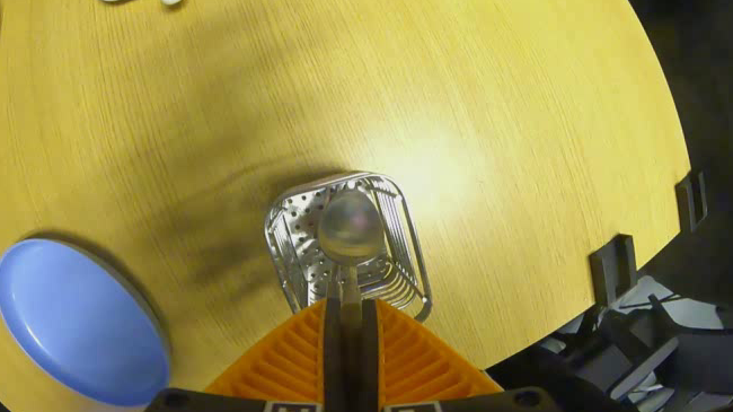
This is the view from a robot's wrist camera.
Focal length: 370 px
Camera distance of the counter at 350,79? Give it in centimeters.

About 28.4 cm

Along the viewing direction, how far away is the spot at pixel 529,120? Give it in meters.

About 0.310 m

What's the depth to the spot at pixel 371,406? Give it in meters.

About 0.083 m

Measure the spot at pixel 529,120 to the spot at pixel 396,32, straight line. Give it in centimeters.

About 15.2 cm

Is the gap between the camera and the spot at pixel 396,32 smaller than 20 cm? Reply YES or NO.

NO

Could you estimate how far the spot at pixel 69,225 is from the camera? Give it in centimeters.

About 25.7 cm

